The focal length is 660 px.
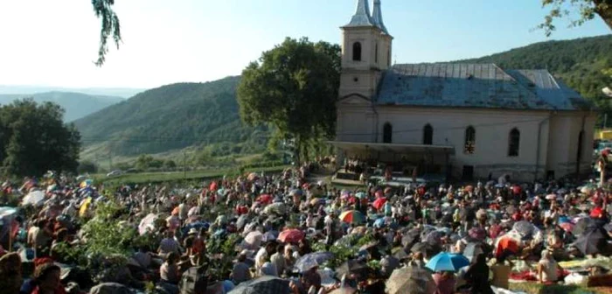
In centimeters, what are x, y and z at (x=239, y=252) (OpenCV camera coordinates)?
(-155, 248, 1552)

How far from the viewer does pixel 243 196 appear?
31297 mm

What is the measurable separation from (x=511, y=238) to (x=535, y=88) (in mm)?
28930

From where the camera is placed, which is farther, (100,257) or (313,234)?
(313,234)

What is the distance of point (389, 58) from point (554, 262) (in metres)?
40.7

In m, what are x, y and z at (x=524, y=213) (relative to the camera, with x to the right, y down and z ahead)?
(7.49, 2.30, 22.62)

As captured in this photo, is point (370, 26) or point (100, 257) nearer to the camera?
point (100, 257)

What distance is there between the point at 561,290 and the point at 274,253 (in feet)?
18.8

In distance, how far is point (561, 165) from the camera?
41.5 m

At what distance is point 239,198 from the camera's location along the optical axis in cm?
3103

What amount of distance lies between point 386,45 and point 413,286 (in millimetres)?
43653

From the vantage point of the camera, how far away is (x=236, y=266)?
1245 centimetres

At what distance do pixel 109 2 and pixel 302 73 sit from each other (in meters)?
37.5

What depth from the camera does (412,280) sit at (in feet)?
32.9

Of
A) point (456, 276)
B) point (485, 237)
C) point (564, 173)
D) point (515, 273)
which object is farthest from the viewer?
point (564, 173)

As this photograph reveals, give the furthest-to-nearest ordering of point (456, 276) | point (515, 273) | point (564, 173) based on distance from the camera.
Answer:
point (564, 173)
point (515, 273)
point (456, 276)

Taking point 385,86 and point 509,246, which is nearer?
point 509,246

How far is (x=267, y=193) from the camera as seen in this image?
32.0 m

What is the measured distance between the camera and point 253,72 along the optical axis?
152 ft

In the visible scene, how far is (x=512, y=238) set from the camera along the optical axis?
1616 centimetres

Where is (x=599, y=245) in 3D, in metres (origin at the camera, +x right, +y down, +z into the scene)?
(6.90, 2.31, 15.52)

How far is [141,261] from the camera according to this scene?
13.6 meters

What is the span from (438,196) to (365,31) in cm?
1637
